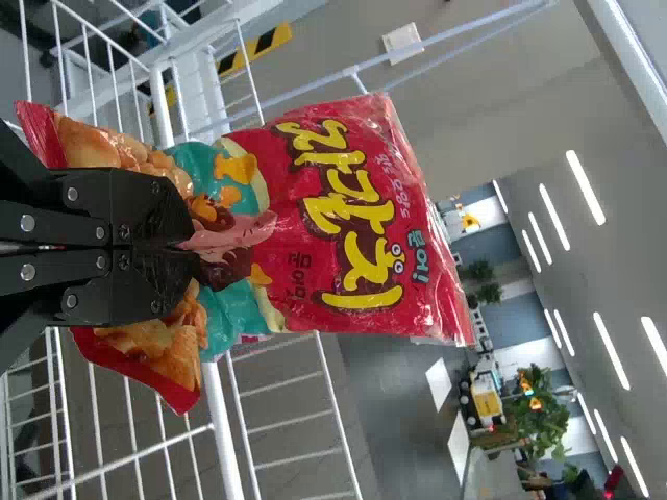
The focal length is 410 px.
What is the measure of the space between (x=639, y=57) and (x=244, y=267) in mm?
267

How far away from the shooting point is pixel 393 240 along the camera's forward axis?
0.708 feet

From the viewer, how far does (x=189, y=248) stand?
0.183 meters

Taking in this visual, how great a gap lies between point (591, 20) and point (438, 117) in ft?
3.656

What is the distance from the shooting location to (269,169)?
21.1cm

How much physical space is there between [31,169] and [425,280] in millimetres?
180

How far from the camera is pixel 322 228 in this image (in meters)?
0.194

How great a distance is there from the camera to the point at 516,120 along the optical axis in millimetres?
1398

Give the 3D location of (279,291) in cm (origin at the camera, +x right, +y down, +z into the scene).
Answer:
(-2.7, 2.3, 20.7)

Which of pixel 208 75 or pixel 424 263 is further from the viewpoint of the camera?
pixel 208 75

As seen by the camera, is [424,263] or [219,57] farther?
[219,57]

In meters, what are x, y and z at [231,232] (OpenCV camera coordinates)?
(-0.046, -0.006, 0.187)

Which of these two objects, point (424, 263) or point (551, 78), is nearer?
point (424, 263)

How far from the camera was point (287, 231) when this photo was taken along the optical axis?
0.630 ft

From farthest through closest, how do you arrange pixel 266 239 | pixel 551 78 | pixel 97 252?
pixel 551 78 → pixel 266 239 → pixel 97 252

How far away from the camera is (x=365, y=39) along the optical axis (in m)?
1.477

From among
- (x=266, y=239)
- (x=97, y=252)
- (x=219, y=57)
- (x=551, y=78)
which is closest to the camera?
(x=97, y=252)

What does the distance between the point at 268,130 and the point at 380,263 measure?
0.093 meters

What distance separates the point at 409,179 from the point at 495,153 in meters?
1.561

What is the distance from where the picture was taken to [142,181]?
0.490 ft

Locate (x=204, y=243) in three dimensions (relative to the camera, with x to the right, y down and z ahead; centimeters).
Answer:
(-5.7, -0.1, 18.4)

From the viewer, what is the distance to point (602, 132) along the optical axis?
1739 millimetres

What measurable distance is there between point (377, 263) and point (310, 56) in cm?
153.7
